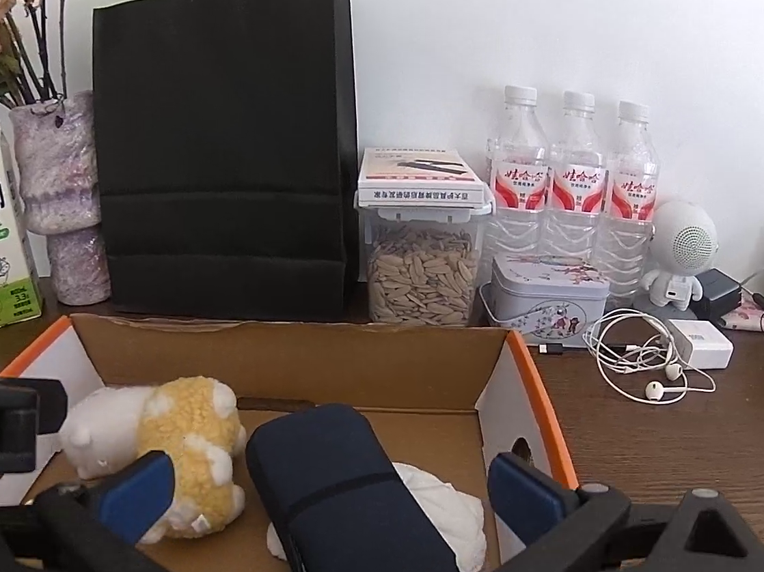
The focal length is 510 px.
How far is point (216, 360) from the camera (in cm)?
35.5
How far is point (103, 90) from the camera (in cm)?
41.9
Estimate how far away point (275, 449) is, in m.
0.271
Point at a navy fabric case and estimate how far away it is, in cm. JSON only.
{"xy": [352, 530], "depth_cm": 22.2}
